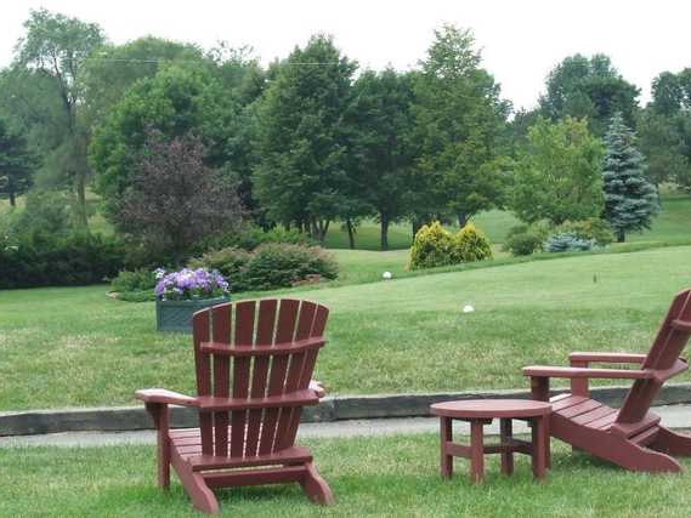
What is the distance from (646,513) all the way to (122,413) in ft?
19.4

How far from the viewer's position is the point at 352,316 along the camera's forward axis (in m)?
15.0

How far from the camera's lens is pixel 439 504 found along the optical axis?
6218mm

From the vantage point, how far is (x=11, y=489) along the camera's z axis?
283 inches

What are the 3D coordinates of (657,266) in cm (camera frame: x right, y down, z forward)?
(568, 13, 2120)

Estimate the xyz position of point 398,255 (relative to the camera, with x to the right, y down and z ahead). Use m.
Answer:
(2.36, -0.16, 51.36)

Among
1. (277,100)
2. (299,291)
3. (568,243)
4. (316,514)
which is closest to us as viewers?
(316,514)

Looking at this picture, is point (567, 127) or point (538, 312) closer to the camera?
point (538, 312)

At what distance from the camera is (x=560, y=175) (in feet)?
202

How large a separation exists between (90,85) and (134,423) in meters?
69.7

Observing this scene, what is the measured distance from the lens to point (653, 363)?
7171 mm

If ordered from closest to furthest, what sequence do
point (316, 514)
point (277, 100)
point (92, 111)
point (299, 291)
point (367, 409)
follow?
point (316, 514) < point (367, 409) < point (299, 291) < point (277, 100) < point (92, 111)

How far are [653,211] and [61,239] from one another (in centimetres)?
3239

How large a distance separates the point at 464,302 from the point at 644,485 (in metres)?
10.4

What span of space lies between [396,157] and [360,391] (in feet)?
188

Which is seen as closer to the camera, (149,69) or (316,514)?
(316,514)

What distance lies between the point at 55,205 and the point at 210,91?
12.5 meters

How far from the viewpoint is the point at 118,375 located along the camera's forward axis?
1193cm

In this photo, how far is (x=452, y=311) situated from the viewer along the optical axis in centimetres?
1514

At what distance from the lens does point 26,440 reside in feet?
33.3

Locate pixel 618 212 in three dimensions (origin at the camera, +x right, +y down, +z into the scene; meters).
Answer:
(14.73, -2.49, 62.74)

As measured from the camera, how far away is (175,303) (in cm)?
1385

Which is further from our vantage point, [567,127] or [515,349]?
[567,127]
